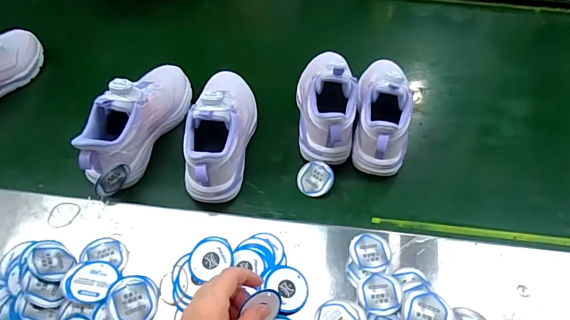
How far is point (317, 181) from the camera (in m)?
0.552
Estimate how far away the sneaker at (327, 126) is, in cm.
59.0
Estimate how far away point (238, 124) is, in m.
0.510
